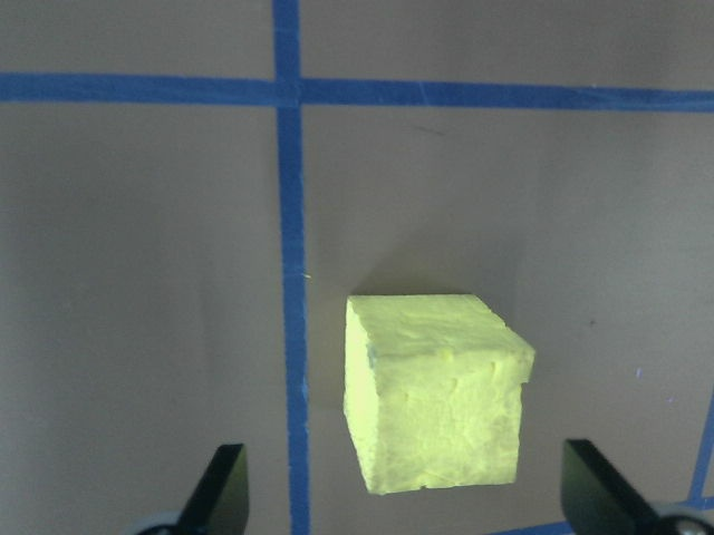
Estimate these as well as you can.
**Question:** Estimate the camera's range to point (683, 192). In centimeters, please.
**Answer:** That's 24.3 centimeters.

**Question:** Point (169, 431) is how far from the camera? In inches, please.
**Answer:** 8.9 inches from the camera.

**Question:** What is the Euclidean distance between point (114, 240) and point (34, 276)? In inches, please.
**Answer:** About 1.3 inches.

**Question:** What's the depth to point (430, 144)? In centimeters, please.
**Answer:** Somewhere near 21.2 centimeters.

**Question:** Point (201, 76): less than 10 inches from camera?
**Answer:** yes

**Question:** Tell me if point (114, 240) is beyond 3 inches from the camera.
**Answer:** yes

